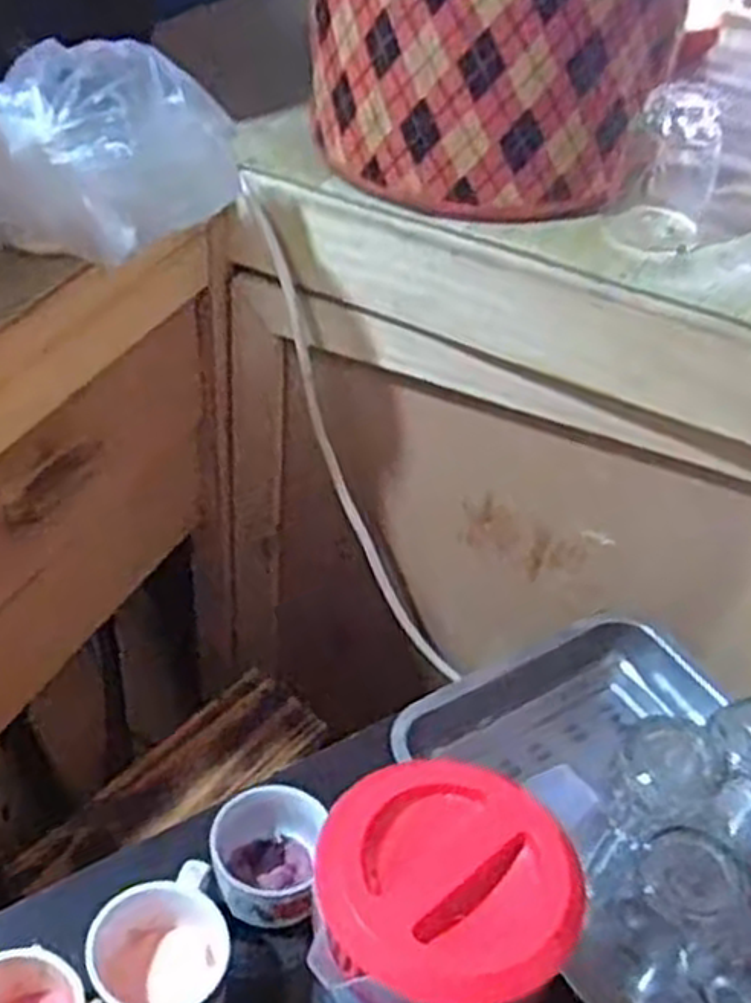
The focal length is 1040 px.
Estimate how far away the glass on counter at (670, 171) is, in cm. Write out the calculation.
Edges: (702, 87), (641, 257)
Real size: about 12.6 cm
Size in the image = sqrt((702 - 641)^2 + (257 - 87)^2) = 181 px
Distance from the camera = focal length * real size / size in the image = 1040 * 12.6 / 181 = 72.4 cm
